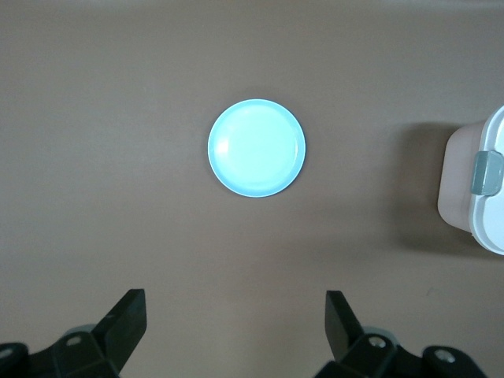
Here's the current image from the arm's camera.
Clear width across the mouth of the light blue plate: 17.2 cm
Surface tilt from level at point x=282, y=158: 2°
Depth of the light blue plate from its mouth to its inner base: 1.1 cm
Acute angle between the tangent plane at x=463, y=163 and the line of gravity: 9°
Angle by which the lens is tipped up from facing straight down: 4°
